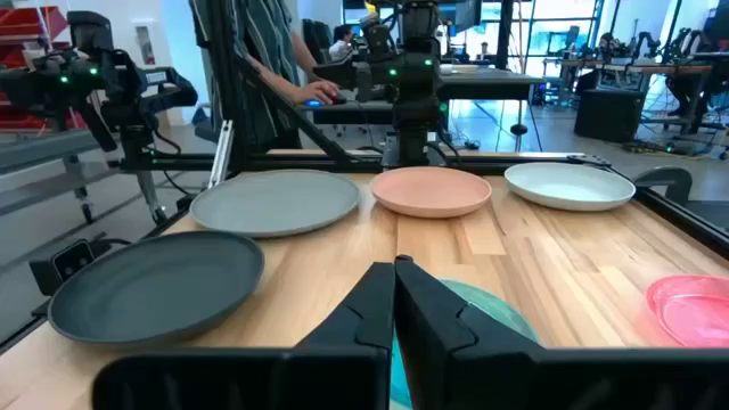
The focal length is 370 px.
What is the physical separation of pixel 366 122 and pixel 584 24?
5235mm

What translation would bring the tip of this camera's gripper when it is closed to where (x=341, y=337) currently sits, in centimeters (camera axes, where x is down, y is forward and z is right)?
(0.3, -4.8, -1.4)

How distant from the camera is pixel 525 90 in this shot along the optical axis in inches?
47.02

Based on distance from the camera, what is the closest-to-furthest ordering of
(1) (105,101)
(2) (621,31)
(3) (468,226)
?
(3) (468,226) → (1) (105,101) → (2) (621,31)

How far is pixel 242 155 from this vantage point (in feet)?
2.547

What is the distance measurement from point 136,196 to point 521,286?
2966 mm

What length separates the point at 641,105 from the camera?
4508 millimetres

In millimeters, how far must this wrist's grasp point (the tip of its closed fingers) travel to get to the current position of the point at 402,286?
22

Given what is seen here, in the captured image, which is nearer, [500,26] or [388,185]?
[388,185]

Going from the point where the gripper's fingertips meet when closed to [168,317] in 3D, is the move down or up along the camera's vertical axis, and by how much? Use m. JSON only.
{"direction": "down", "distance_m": 0.083}

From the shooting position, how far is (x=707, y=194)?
10.120ft

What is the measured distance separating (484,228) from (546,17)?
5.707 metres

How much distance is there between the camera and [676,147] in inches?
167.38

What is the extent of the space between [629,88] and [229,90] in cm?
572.1

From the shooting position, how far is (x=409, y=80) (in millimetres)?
626

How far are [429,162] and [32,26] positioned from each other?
4.600m

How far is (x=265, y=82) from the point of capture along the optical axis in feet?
2.369

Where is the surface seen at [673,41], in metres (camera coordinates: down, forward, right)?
(-2.045, 4.503, 3.828)

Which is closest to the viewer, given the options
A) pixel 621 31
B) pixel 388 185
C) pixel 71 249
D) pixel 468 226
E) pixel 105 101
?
pixel 71 249

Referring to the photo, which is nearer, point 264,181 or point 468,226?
point 468,226

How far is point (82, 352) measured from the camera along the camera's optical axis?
0.304m

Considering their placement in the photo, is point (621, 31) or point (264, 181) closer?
point (264, 181)

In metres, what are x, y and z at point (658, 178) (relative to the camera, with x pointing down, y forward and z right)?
(-0.050, 0.614, 0.498)

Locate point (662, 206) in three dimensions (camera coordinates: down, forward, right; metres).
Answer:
(-0.002, 0.563, 0.462)

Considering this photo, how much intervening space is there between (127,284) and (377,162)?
503 millimetres

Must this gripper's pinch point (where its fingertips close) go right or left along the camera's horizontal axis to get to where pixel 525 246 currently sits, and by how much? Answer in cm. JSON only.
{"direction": "right", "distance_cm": 19.9}

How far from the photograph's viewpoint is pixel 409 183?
679mm
